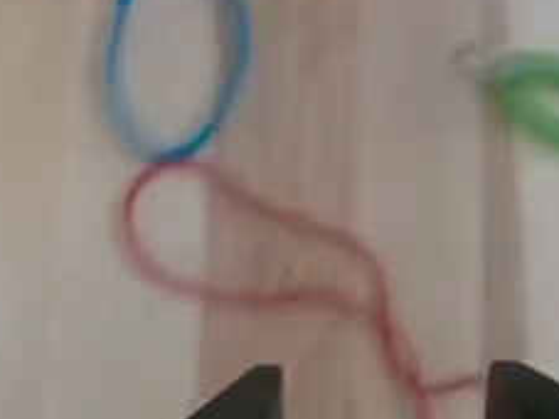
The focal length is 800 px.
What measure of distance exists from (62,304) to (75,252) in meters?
0.01

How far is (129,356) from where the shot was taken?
0.23m

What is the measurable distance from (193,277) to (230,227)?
0.02m

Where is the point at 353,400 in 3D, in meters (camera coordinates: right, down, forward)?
(0.022, 0.058, 0.237)

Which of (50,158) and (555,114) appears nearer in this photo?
(50,158)

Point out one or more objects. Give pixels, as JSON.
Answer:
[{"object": "red rubber band", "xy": [296, 289]}]

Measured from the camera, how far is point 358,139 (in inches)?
10.14

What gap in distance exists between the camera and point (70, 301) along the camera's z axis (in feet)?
0.75

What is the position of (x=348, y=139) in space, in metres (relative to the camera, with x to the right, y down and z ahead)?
(0.022, -0.022, 0.257)

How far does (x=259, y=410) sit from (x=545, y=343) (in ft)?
0.63

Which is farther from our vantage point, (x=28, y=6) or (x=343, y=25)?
(x=343, y=25)

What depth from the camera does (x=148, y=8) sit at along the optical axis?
0.828 ft

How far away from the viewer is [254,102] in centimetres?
25.3

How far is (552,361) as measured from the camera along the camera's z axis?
254 millimetres

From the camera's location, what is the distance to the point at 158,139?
0.799ft

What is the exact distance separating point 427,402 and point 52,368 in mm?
111

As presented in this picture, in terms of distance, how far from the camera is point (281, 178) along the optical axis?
0.25 m

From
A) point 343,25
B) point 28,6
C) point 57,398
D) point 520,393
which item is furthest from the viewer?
point 343,25
